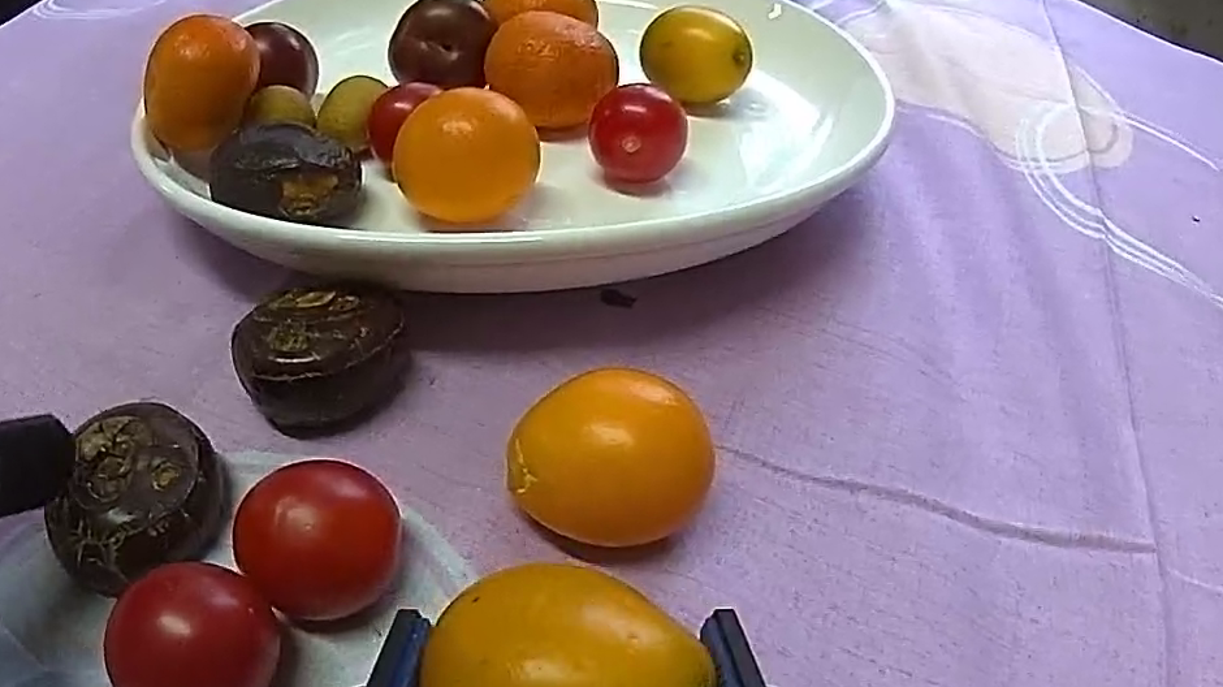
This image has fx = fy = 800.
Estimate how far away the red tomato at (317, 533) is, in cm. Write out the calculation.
Physical span ≈ 2.9 cm
Opposite edges: (317, 459), (317, 621)
Apparent span = 621 - 459 = 162 px
Depth = focal length · physical span / apparent span = 800 · 2.9 / 162 = 14.3 cm
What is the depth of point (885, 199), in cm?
24.6
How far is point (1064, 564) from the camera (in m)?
0.154
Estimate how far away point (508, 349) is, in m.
0.195
